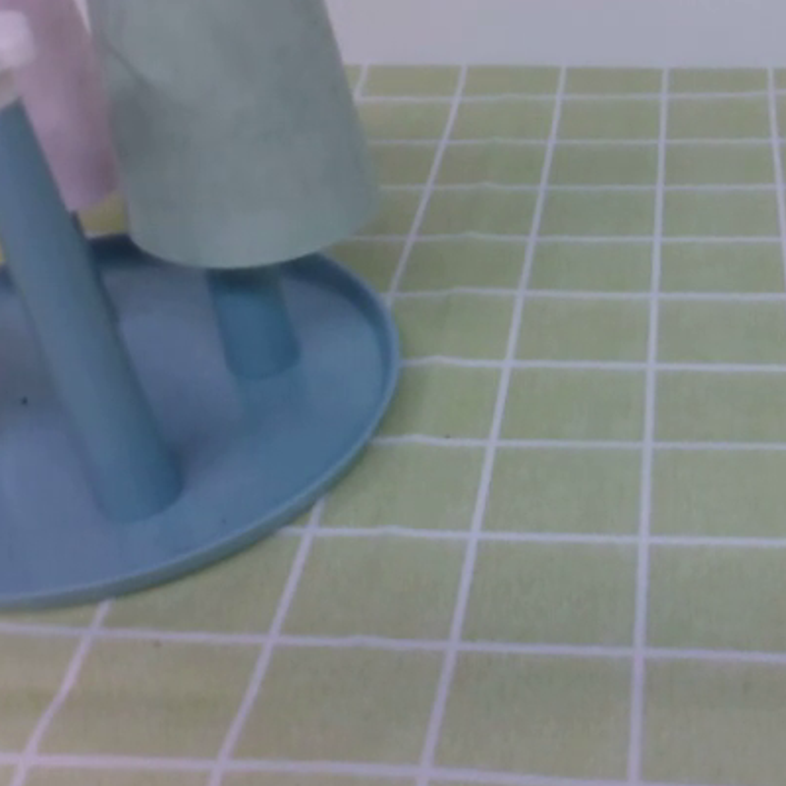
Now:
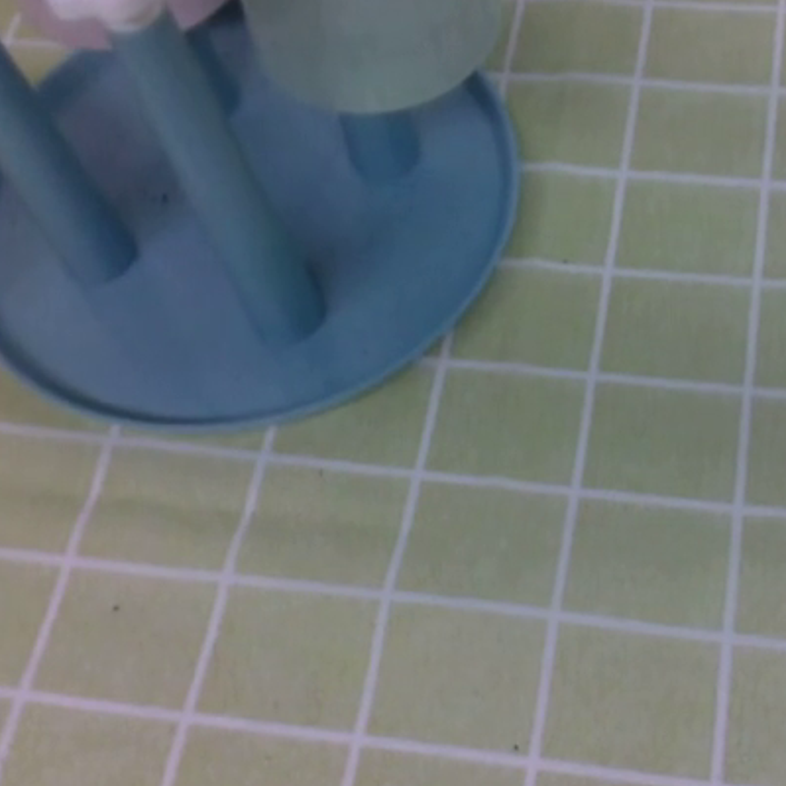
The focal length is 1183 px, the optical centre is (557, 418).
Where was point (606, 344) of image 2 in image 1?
[489, 506]
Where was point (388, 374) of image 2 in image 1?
[244, 534]
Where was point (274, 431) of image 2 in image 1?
[108, 605]
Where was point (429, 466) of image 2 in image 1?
[285, 631]
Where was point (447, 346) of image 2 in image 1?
[315, 516]
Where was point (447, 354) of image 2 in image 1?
[314, 524]
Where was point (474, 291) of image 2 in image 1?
[346, 456]
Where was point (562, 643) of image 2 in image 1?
out of view
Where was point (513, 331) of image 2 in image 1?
[389, 498]
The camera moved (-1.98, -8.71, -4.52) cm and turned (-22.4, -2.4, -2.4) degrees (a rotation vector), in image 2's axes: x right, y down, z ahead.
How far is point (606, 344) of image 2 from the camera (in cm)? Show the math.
Match in image 1: (489, 506)
Lens distortion: small
Without the rotation = (489, 506) rotated by (22.4, 2.4, 2.4) degrees = (543, 29)
Disparity in y = 29 - 344 = -315 px
Pixels from centre = 29 - 418 = -389 px
Depth = (focal length · move down - pixels from centre · move ahead) / disparity = (1183 · (-8.71) - (-389) · (-4.52)) / (-315) = (-10303.93 - 1758.28) / (-315) = -12062.21 / (-315) = 38.3 cm
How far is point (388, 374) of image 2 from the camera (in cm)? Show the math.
Match in image 1: (244, 534)
Lens distortion: small
Without the rotation = (244, 534) rotated by (22.4, 2.4, 2.4) degrees = (291, 49)
Disparity in y = 49 - 374 = -325 px
Pixels from centre = 49 - 418 = -369 px
Depth = (focal length · move down - pixels from centre · move ahead) / disparity = (1183 · (-8.71) - (-369) · (-4.52)) / (-325) = (-10303.93 - 1667.88) / (-325) = -11971.81 / (-325) = 36.8 cm
